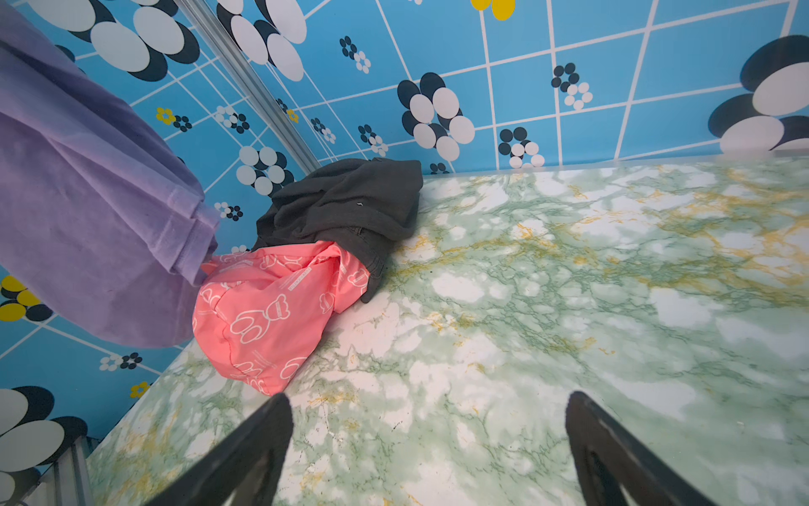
**Would you need to subtract from the coral-pink cloth at pixel (x=271, y=296)'s x-coordinate to reach the centre's x?
a) no
b) yes**
a)

**If this picture were projected onto a screen, which side would the coral-pink cloth at pixel (x=271, y=296) be on for the audience in front: right or left?
a) left
b) right**
a)

